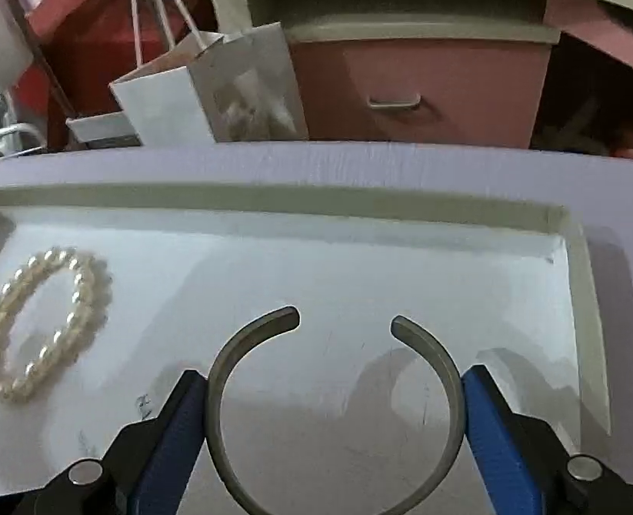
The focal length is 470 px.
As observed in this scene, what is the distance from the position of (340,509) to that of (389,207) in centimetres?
10.5

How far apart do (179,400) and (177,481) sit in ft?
0.062

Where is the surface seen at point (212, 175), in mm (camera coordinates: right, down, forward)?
(-49, -39, 218)

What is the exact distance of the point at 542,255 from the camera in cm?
16.5

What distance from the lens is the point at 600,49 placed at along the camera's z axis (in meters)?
0.409

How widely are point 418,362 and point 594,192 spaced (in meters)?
0.115

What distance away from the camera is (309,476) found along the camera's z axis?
0.138 meters

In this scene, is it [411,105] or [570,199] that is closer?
[570,199]

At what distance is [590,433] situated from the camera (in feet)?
0.393

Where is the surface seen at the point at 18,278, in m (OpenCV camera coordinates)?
(-0.143, 0.010, 0.196)

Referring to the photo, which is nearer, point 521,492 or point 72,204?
point 521,492

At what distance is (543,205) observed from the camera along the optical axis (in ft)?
0.506

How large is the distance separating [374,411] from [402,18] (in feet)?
1.502

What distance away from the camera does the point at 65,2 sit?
51.9 cm

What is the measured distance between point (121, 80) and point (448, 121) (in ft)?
1.320

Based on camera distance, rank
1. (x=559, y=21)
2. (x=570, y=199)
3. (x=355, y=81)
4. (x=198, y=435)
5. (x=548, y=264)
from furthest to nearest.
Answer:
(x=355, y=81) > (x=559, y=21) > (x=570, y=199) > (x=548, y=264) > (x=198, y=435)

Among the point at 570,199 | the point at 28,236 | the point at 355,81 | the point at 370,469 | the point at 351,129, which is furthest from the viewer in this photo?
the point at 351,129

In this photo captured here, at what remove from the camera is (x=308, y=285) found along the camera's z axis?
0.176 meters

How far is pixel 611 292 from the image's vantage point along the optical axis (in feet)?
0.520

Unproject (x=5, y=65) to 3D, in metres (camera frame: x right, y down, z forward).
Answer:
(-0.369, -0.224, 0.440)

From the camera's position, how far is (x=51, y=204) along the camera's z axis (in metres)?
0.207

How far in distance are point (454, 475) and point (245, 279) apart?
10.4 centimetres

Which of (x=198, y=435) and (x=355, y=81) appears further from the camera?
(x=355, y=81)
